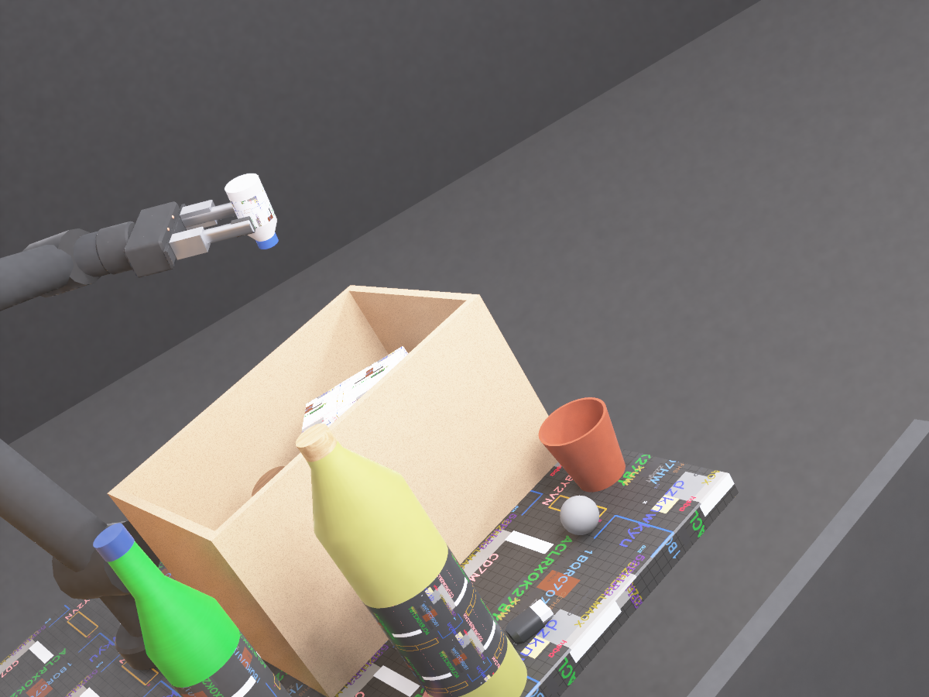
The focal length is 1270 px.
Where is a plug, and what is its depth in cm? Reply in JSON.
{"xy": [529, 622], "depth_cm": 118.9}
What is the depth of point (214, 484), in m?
1.444
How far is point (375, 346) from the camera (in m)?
1.560
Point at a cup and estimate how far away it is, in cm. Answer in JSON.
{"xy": [587, 452], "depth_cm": 130.3}
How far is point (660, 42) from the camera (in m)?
4.344
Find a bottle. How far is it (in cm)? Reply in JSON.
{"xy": [186, 629], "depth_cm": 110.8}
